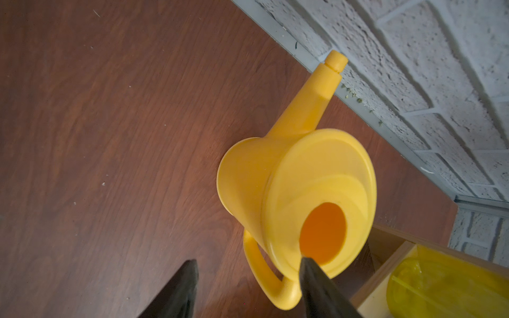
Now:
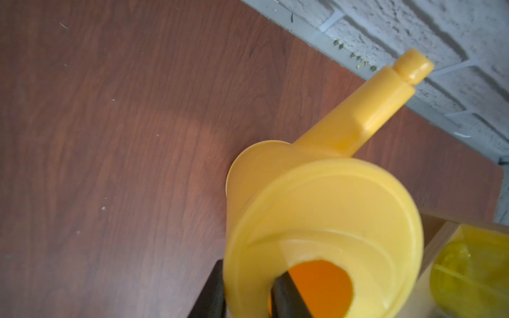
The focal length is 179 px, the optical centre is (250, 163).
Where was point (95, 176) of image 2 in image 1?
[100, 152]
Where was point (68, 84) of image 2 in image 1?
[91, 64]
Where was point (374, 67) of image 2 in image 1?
[360, 100]
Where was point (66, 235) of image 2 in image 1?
[62, 204]
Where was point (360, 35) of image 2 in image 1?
[351, 71]
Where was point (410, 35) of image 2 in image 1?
[390, 79]
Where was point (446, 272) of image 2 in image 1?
[400, 283]
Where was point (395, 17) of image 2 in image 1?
[380, 62]
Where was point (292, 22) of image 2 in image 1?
[296, 49]
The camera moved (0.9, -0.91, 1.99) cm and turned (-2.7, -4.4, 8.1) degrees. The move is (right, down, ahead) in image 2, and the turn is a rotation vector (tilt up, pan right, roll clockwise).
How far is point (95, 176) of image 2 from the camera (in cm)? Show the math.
Match in image 1: (100, 152)
Lens distortion: small
Corrected for the turn = (100, 152) rotated by (2.7, 4.4, -8.1) degrees = (121, 164)
Shift in x = 121 − 95 = 26 px
Pixels from centre = 121 − 250 = -129 px
Depth = (focal length × move right − pixels from centre × move ahead) / shift = (179 × 0.9 − (-129) × 1.99) / 26 = (161.1 − (-256.71)) / 26 = 417.81 / 26 = 16.1 cm
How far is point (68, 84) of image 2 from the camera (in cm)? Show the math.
Match in image 1: (91, 64)
Lens distortion: small, but non-square pixels can throw off triangulation
Depth ≈ 14.7 cm
